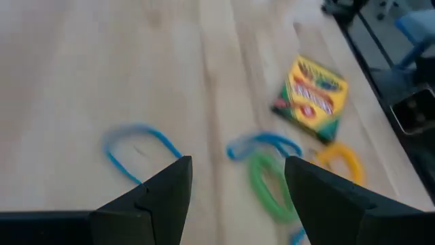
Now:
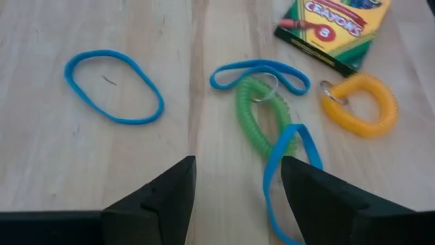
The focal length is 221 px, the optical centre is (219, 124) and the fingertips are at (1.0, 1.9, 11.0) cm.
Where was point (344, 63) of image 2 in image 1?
[323, 135]
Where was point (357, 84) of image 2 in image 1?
[334, 152]
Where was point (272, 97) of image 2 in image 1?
[277, 165]
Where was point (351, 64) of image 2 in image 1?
[328, 135]
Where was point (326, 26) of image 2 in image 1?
[308, 105]
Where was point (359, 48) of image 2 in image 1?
[332, 123]
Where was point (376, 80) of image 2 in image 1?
[347, 148]
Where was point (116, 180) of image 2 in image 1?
out of view
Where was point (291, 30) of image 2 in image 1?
[284, 109]
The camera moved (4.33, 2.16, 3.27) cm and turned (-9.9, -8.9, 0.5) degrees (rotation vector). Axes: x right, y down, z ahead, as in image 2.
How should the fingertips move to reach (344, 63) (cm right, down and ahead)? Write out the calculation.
Same point in image 1: (323, 135)
Lens distortion: small
Corrected for the turn = (323, 135) rotated by (9.9, 8.9, -0.5) degrees = (370, 95)
Disparity in y = 95 − 63 = 32 px
Pixels from centre = 95 − 124 = -29 px
Depth = (focal length × move down − pixels from centre × move ahead) ÷ disparity = (221 × 2.16 − (-29) × 3.27) ÷ 32 = (477.36 − (-94.83)) ÷ 32 = 572.19 ÷ 32 = 17.9 cm
Right of the camera ≈ 10.3 cm
Down from the camera ≈ -5.0 cm
Offset = (right, down, depth) − fingertips = (10.3, -5.0, 17.9) − (1.0, 1.9, 11.0) = (9.3, -6.9, 6.9) cm
Between the fingers? no
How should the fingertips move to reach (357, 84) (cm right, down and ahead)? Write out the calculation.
Same point in image 1: (334, 152)
Lens distortion: small
Corrected for the turn = (334, 152) rotated by (9.9, 8.9, -0.5) degrees = (381, 113)
Disparity in y = 113 − 84 = 29 px
Pixels from centre = 113 − 124 = -11 px
Depth = (focal length × move down − pixels from centre × move ahead) ÷ disparity = (221 × 2.16 − (-11) × 3.27) ÷ 29 = (477.36 − (-35.97)) ÷ 29 = 513.33 ÷ 29 = 17.7 cm
Right of the camera = (x − centre x) × depth ÷ focal length = (357 − 219) × 17.7 ÷ 221 = 11.1 cm
Down from the camera = (y − centre y) × depth ÷ focal length = (84 − 124) × 17.7 ÷ 221 = -3.2 cm
Offset = (right, down, depth) − fingertips = (11.1, -3.2, 17.7) − (1.0, 1.9, 11.0) = (10.1, -5.1, 6.7) cm
Between the fingers? no
